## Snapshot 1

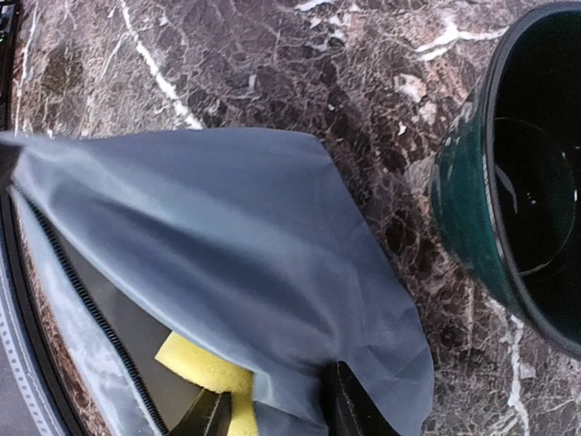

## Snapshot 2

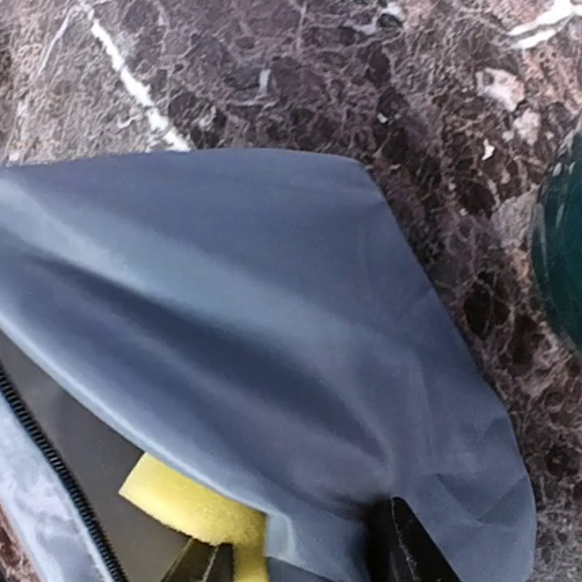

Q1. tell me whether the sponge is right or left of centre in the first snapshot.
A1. Left

